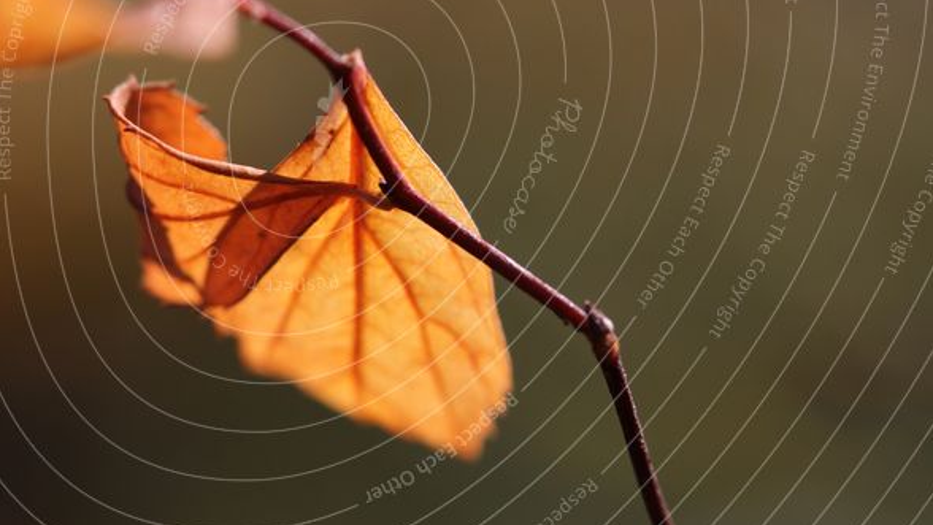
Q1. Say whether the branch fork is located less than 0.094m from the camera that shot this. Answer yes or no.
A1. no

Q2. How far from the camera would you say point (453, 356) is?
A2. 0.194m from the camera.

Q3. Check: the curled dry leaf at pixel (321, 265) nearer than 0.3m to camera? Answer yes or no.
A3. yes

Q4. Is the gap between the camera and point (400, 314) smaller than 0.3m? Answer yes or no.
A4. yes

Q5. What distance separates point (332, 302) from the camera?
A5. 0.196m or so.

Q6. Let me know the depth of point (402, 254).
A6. Maybe 0.187m.

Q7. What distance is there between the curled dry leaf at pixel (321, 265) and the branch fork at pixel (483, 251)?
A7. Roughly 0.034m.

